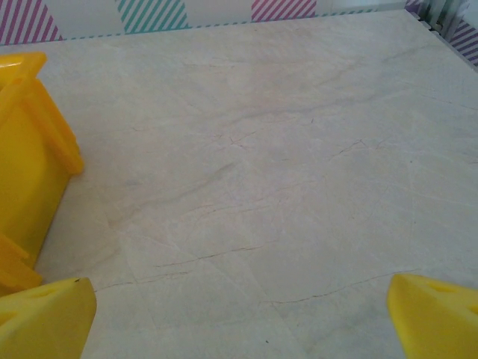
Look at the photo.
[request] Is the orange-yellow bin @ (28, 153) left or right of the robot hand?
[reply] left
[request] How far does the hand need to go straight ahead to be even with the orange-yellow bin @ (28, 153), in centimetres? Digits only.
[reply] 8.9
